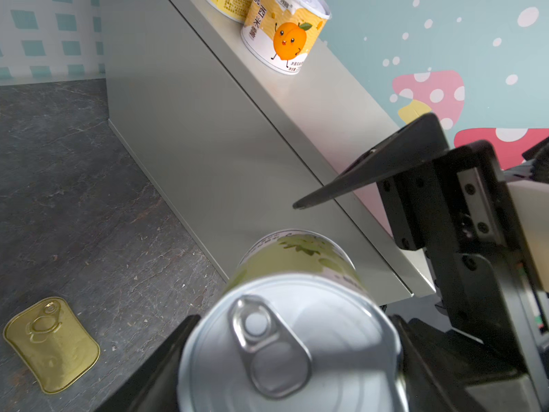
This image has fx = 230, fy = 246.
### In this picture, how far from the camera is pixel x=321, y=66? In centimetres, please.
30.8 centimetres from the camera.

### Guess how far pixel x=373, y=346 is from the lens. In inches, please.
About 2.8 inches.

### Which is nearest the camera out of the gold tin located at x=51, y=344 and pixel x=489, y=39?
The closer one is the gold tin located at x=51, y=344.

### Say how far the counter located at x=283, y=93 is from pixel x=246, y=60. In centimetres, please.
4.6 centimetres

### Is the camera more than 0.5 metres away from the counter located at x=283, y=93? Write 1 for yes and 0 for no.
0

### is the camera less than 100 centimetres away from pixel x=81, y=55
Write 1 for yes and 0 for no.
1

